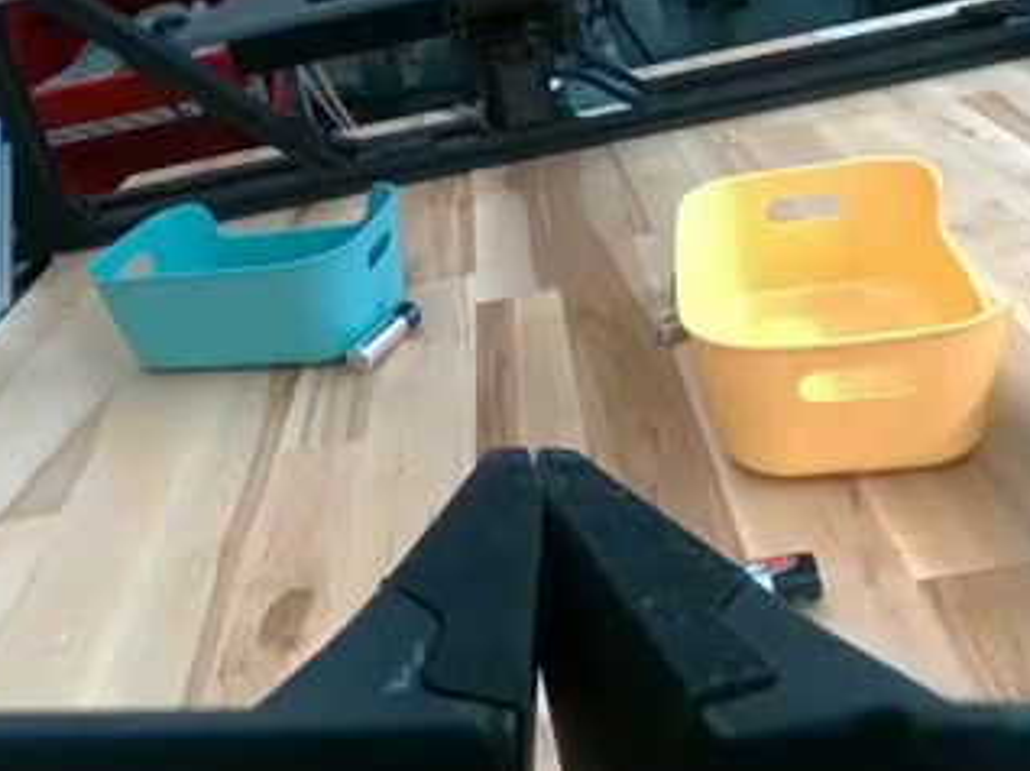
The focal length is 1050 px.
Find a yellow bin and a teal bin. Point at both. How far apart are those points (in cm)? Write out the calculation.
Yellow bin: at (808, 231), depth ≈ 45.0 cm
Teal bin: at (225, 299), depth ≈ 50.9 cm
Gap across the image ≈ 26.3 cm
Depth gap = 50.9 - 45.0 = 5.9 cm
Total distance = √(gap across the image² + depth gap²) = √(26.3² + 5.9²) = 27.0 cm
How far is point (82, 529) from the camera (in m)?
0.436
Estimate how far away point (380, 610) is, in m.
0.070
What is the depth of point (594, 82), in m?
0.758
